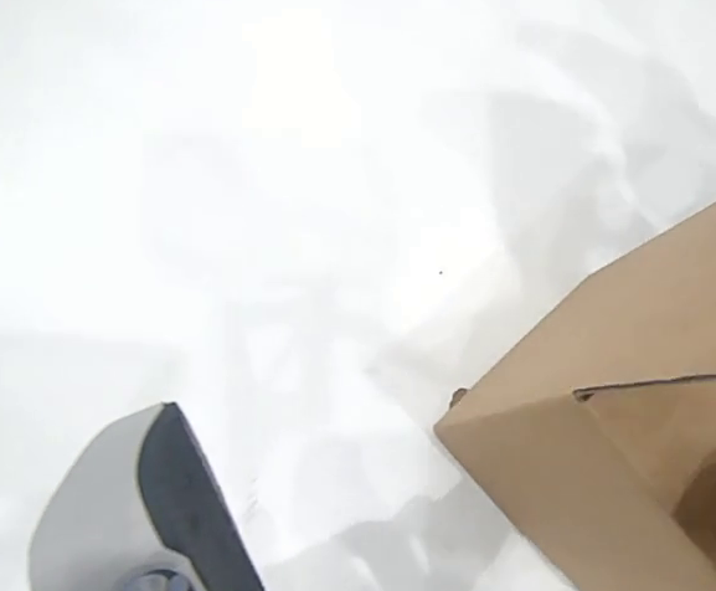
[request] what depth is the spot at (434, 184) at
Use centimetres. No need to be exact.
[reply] roughly 20 cm
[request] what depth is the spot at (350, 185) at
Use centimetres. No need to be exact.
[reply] roughly 19 cm
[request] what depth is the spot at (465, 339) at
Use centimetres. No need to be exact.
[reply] roughly 19 cm
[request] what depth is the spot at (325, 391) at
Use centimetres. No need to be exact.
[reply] roughly 17 cm
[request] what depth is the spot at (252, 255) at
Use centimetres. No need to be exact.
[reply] roughly 18 cm
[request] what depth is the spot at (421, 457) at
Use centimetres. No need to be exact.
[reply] roughly 17 cm
